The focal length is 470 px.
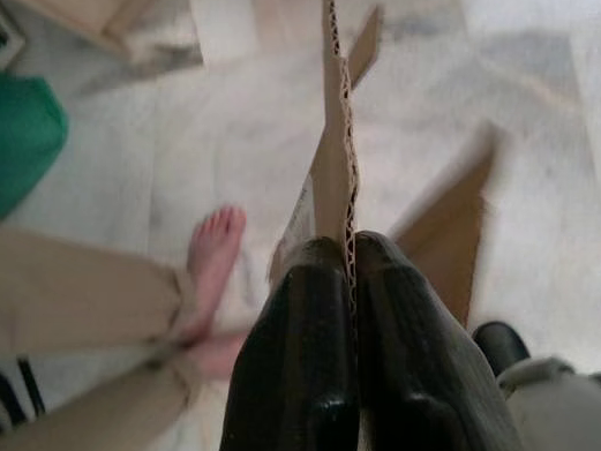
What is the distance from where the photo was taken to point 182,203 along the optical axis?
0.823 m

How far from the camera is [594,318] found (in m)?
0.583

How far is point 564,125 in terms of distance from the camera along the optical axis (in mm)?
617

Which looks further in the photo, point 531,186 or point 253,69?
point 253,69

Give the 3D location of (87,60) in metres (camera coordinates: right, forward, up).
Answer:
(-0.417, 0.903, 0.322)

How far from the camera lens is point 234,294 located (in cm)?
77.3

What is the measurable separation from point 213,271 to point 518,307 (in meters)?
0.450

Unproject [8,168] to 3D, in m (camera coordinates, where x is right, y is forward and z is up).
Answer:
(-0.546, 0.866, 0.106)

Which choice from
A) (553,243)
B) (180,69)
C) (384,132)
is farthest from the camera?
(180,69)

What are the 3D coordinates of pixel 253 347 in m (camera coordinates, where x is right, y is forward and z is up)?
(-0.007, 0.066, -0.017)

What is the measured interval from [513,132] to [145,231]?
0.629 metres

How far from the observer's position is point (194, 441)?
78.4 cm

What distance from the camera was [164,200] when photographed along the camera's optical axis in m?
0.837

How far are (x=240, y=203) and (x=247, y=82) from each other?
208mm

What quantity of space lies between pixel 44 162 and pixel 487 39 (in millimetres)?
820

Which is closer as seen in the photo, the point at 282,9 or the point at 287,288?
the point at 287,288

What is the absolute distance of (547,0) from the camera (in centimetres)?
64.0

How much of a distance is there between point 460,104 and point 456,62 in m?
0.064

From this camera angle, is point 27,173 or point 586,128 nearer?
point 586,128

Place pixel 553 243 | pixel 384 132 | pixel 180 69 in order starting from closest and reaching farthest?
pixel 553 243 → pixel 384 132 → pixel 180 69

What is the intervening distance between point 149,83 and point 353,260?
2.852 feet

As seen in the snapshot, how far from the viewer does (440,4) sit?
2.255 ft

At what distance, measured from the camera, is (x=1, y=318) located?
0.373 meters
